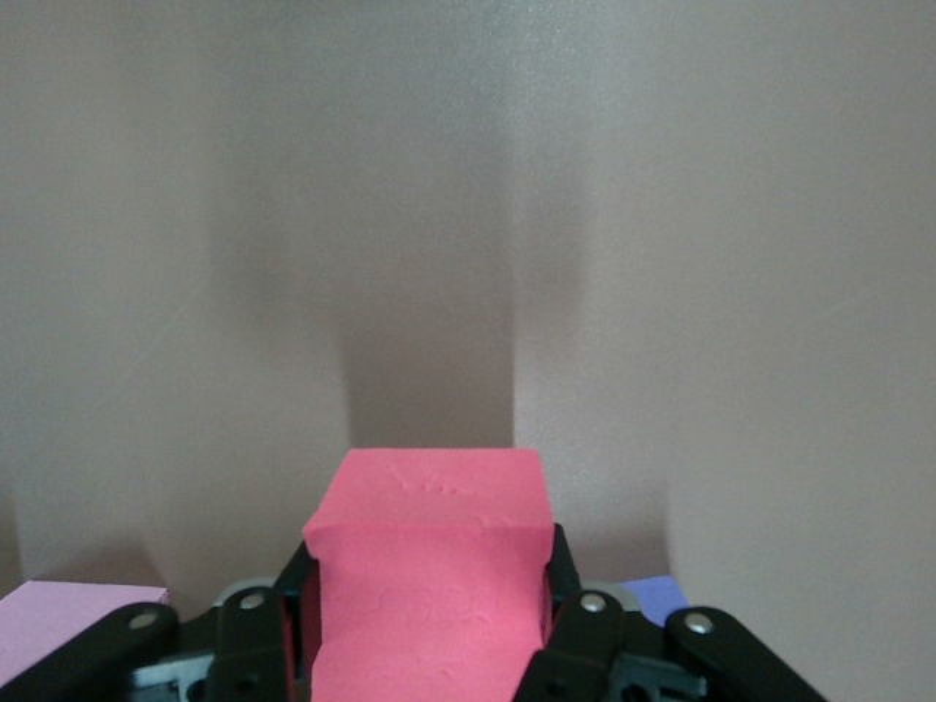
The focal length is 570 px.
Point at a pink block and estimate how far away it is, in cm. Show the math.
Location: (430, 540)
Edge pixels: (322, 575), (543, 575)
Apparent span = 543 - 322 = 221 px
Actual span ≈ 5.1 cm
Depth = focal length * actual span / apparent span = 570 * 5.1 / 221 = 13.2 cm
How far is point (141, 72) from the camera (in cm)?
21.5
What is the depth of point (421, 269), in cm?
22.6
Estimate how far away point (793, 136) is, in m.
0.217
